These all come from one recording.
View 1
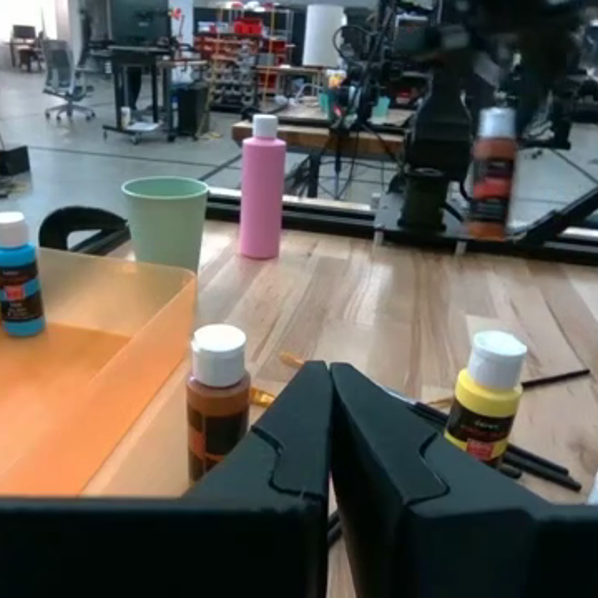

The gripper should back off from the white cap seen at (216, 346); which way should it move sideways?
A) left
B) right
B
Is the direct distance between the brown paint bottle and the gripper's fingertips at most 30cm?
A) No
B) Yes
B
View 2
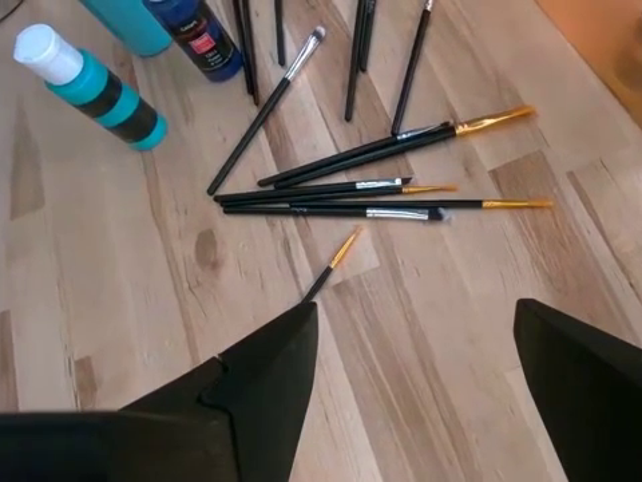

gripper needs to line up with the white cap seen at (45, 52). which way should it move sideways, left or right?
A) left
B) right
A
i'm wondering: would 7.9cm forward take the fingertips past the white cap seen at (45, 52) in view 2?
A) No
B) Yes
A
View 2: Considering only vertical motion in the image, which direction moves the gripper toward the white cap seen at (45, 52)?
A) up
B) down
A
